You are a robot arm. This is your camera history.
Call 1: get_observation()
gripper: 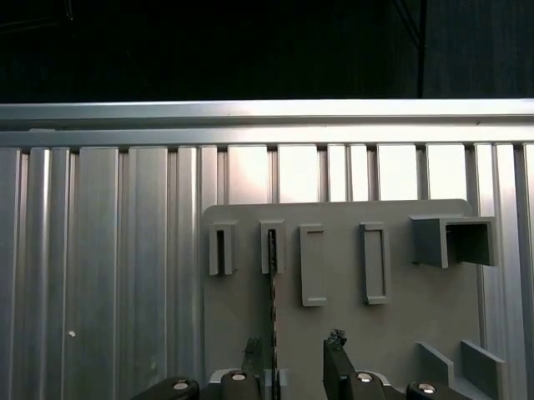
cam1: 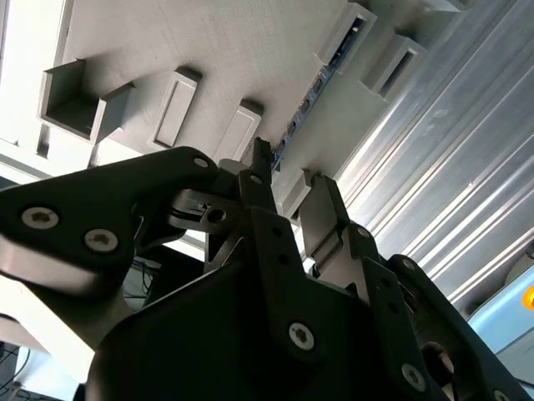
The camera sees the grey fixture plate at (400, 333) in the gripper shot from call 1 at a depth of 0.25 metres.
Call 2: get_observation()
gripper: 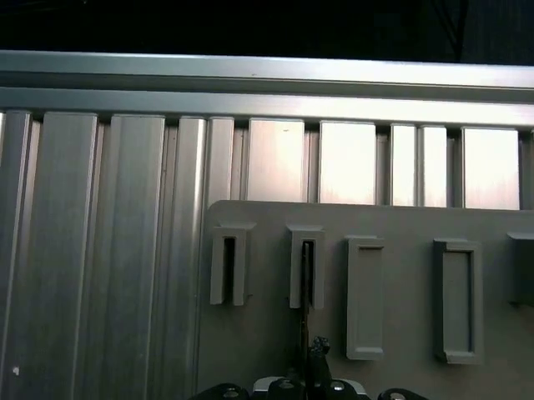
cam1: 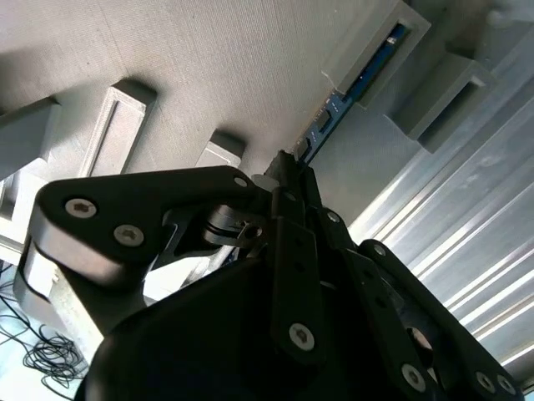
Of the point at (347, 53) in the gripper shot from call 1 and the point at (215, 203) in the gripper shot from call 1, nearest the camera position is the point at (215, 203) in the gripper shot from call 1.
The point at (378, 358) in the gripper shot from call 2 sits 0.16 metres from the camera.
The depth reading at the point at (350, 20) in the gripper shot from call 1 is 1.08 metres.
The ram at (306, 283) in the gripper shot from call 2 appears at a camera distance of 0.16 metres.
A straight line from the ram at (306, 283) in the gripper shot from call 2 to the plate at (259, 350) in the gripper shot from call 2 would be 0.05 metres long.
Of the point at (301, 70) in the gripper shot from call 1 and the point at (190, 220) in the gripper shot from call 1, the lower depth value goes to the point at (190, 220) in the gripper shot from call 1.
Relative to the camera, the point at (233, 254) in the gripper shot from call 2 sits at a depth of 0.16 metres.
